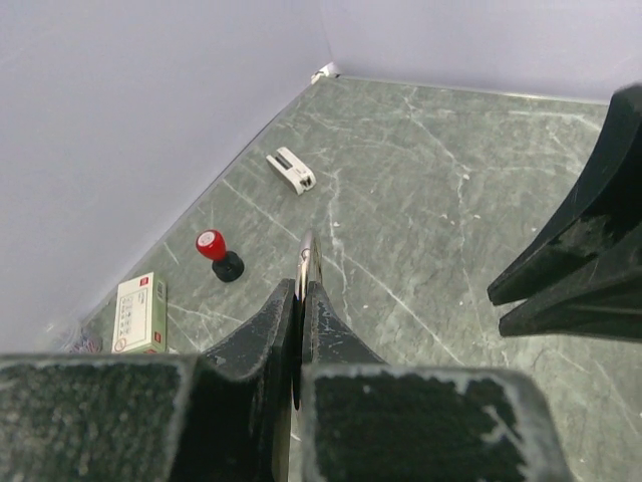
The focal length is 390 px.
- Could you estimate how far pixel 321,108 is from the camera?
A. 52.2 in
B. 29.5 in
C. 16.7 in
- B. 29.5 in
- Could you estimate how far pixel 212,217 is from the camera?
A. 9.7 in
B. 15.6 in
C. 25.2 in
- C. 25.2 in
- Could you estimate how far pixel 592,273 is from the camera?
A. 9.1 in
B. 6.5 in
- B. 6.5 in
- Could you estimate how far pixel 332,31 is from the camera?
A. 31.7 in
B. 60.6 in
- A. 31.7 in
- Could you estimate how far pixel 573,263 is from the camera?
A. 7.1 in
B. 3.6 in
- A. 7.1 in
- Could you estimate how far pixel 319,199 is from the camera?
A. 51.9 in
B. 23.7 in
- B. 23.7 in
